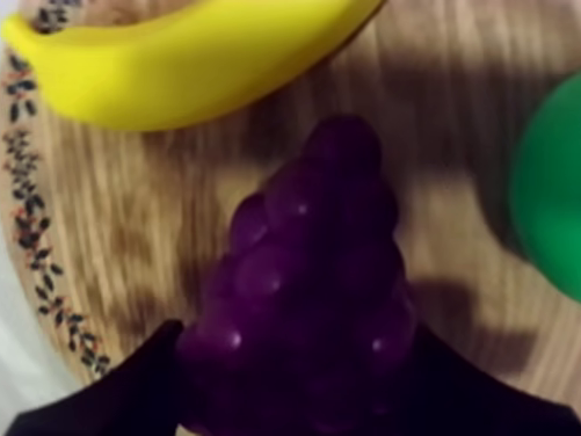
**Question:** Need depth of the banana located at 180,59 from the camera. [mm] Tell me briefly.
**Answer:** Estimated at 121 mm.

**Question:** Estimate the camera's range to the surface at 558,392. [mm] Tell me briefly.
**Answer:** It's roughly 164 mm from the lens.

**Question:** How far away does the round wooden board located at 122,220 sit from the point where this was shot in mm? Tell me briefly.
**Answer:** The depth is 185 mm.

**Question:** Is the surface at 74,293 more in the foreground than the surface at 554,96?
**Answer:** nope

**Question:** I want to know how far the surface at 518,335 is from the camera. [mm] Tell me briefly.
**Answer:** It's roughly 161 mm from the lens.

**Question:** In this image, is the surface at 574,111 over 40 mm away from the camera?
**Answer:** yep

